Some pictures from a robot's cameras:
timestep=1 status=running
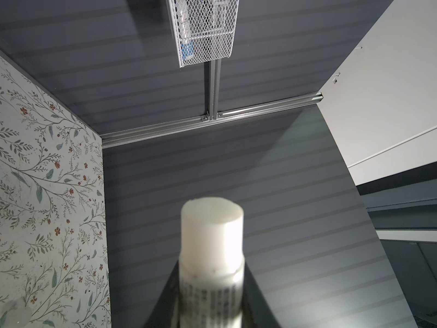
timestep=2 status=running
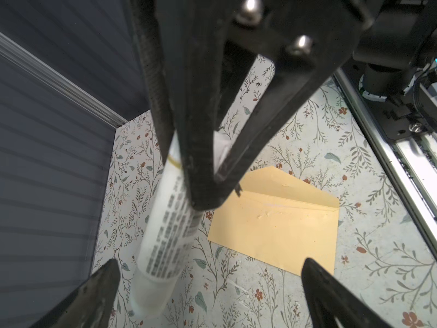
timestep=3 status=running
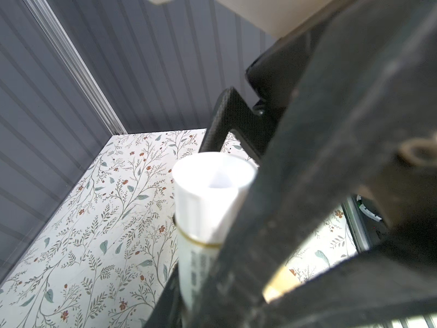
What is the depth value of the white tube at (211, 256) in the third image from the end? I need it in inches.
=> About 2.5 inches.
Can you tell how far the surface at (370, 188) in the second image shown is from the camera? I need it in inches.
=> Around 11.8 inches.
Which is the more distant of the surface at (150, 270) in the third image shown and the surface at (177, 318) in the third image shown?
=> The surface at (150, 270) in the third image shown is deeper.
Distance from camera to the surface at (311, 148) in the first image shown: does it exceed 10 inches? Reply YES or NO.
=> YES
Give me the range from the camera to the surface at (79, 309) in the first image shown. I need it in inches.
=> Somewhere near 16.6 inches.
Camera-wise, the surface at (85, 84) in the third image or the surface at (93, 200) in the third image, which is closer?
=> The closer one is the surface at (93, 200) in the third image.
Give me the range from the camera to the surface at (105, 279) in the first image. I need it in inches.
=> I'd estimate 21.3 inches.
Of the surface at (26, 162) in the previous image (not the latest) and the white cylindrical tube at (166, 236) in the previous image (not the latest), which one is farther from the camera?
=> The surface at (26, 162) in the previous image (not the latest) is the more distant one.
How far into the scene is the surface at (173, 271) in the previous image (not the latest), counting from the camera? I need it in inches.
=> It's about 3.6 inches away.
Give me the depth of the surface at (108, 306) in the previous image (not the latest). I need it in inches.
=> Roughly 3.3 inches from the viewpoint.
